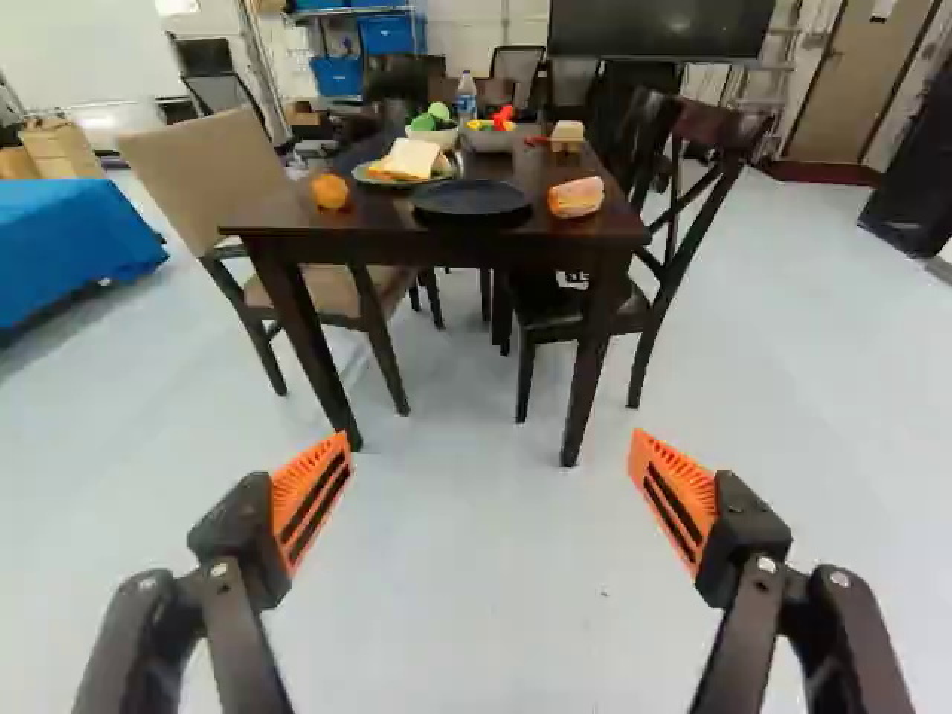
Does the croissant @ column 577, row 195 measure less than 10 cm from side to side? Yes
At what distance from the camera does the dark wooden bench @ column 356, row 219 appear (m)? About 0.663 m
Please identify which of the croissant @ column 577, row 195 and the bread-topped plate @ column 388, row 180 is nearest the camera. The croissant
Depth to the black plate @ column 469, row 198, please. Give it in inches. About 29.5 in
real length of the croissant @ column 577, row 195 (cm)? About 10.7 cm
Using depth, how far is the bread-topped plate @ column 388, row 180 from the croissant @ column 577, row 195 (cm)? About 47.0 cm
